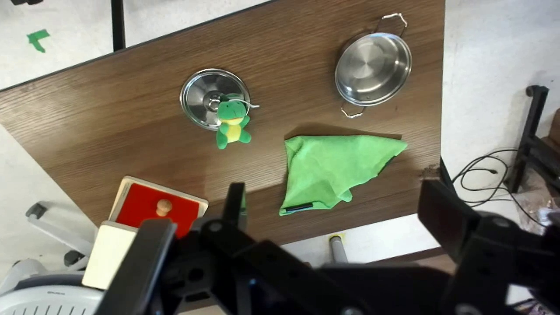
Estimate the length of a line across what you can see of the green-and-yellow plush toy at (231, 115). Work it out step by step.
Actual span: about 5.8 cm
Endpoints: (230, 99), (234, 141)
Span in pixels = sqrt((234 - 230)^2 + (141 - 99)^2) = 42 px
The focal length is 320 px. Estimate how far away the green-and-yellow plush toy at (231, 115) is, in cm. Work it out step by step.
Distance = focal length * actual span / span in pixels = 320 * 5.8 / 42 = 44.2 cm
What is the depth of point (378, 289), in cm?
8.5
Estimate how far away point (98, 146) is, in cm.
48.6
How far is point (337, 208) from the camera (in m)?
0.593
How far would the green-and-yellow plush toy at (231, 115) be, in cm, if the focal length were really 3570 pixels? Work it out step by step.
Distance = focal length * actual span / span in pixels = 3570 * 5.8 / 42 = 493.0 cm
